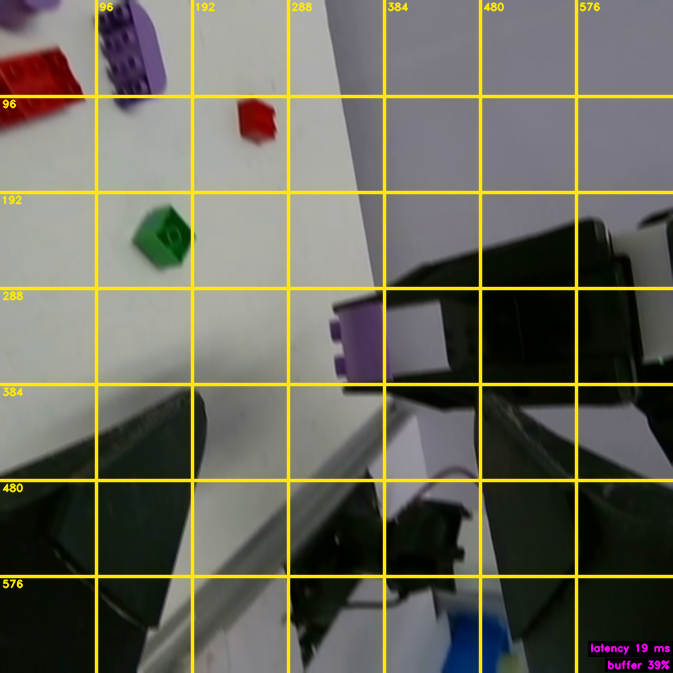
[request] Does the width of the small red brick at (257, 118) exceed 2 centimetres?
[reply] yes
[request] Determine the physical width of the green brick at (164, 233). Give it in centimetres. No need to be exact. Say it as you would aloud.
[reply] four centimetres
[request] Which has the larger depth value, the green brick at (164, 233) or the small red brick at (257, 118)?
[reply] the small red brick
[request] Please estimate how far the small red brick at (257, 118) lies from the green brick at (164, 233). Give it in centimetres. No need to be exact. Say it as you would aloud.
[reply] eighteen centimetres
